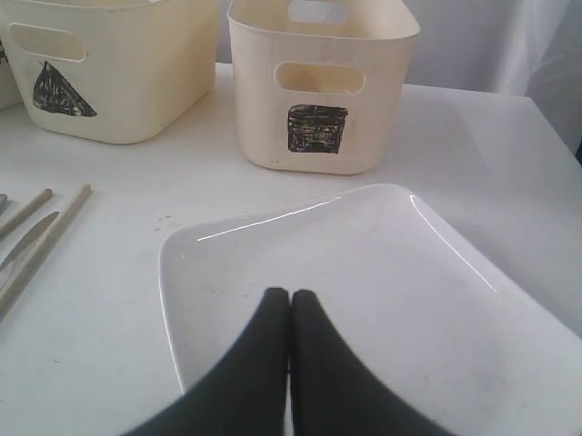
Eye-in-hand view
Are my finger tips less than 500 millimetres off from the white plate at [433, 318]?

yep

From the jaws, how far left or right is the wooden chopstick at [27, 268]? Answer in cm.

19 centimetres left

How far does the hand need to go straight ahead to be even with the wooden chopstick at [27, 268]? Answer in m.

0.20 metres

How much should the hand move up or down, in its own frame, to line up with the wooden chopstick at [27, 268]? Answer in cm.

9 centimetres down

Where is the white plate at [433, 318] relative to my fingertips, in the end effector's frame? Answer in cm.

10 centimetres right, 12 centimetres down, 17 centimetres forward

